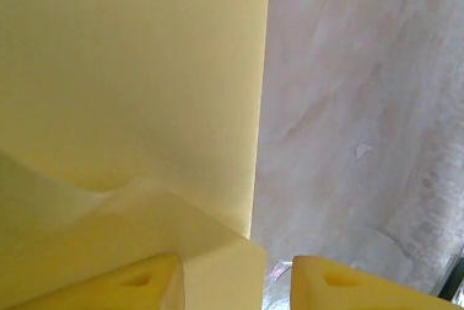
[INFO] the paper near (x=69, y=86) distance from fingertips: 51 mm
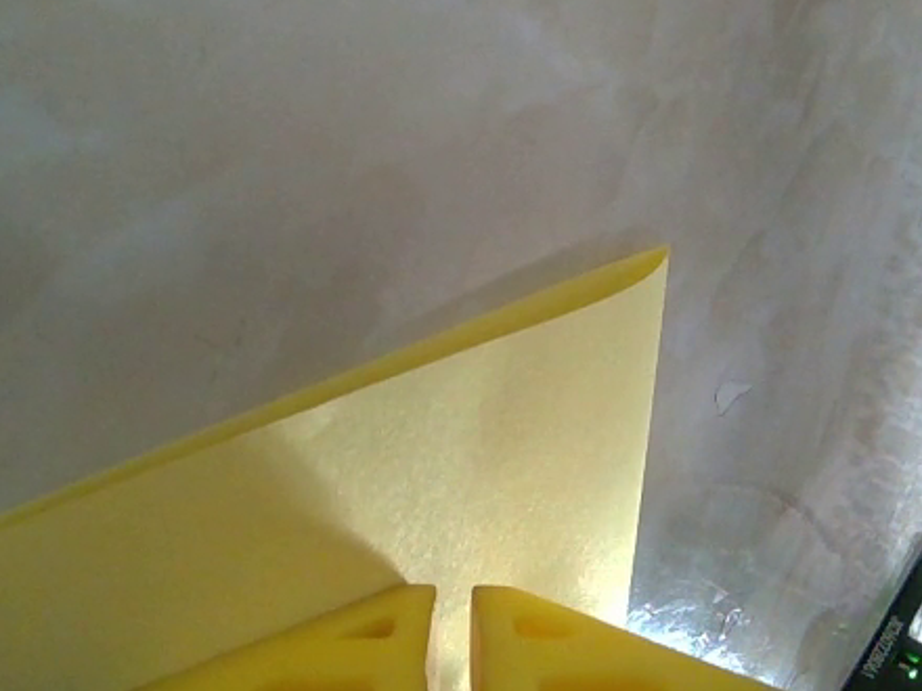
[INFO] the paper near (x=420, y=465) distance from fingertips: 20 mm
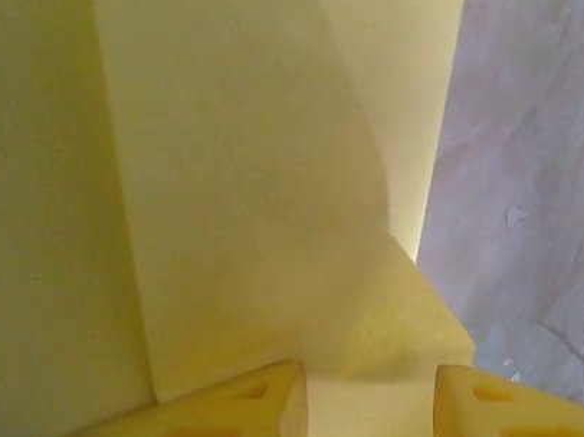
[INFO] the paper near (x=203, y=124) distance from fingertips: 52 mm
